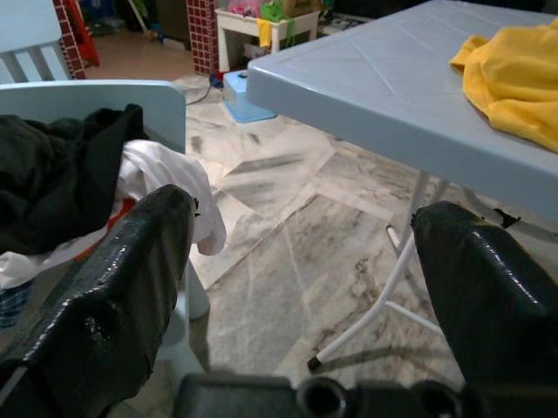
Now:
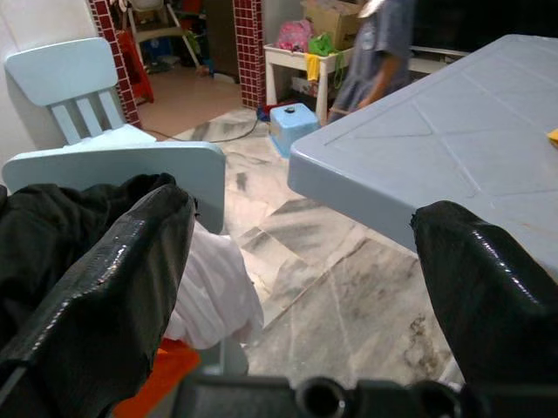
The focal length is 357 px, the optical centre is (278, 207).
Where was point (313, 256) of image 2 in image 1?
[268, 210]
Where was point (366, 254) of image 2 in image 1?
[317, 208]
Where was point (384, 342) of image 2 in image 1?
[333, 279]
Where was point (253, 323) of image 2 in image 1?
[217, 234]
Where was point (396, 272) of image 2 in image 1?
[343, 222]
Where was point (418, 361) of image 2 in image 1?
[362, 293]
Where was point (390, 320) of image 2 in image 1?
[337, 261]
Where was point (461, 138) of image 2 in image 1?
[386, 63]
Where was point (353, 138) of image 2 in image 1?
[300, 59]
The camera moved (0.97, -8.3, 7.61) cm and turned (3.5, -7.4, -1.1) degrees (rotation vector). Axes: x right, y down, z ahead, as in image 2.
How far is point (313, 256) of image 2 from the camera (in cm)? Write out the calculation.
Match in image 1: (268, 210)
Lens distortion: small
Without the rotation = (268, 210) rotated by (-3.5, 7.4, 1.1) degrees = (314, 232)
Parallax in y = 232 − 256 = -24 px
Pixels from centre = 232 − 207 = 25 px
Depth = (focal length × move down − pixels from centre × move ahead) ÷ parallax = (357 × (-8.3) − 25 × 7.61) ÷ (-24) = (-2963.1 − 190.25) ÷ (-24) = -3153.35 ÷ (-24) = 131.4 cm
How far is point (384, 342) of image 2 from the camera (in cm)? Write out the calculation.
Match in image 1: (333, 279)
Lens distortion: small
Without the rotation = (333, 279) rotated by (-3.5, 7.4, 1.1) degrees = (381, 306)
Parallax in y = 306 − 342 = -36 px
Pixels from centre = 306 − 207 = 99 px
Depth = (focal length × move down − pixels from centre × move ahead) ÷ parallax = (357 × (-8.3) − 99 × 7.61) ÷ (-36) = (-2963.1 − 753.39) ÷ (-36) = -3716.49 ÷ (-36) = 103.2 cm
